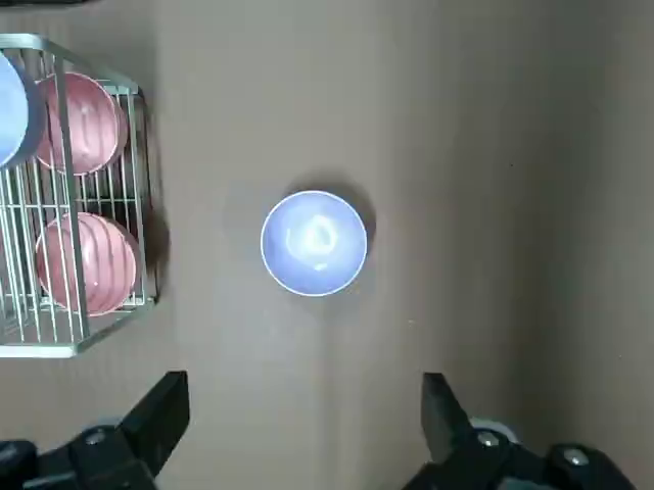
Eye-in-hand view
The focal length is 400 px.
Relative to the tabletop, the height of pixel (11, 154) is 204 millimetres.
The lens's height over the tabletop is 552 millimetres.
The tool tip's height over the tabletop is 406 millimetres.
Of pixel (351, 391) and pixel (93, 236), pixel (351, 391) is lower.
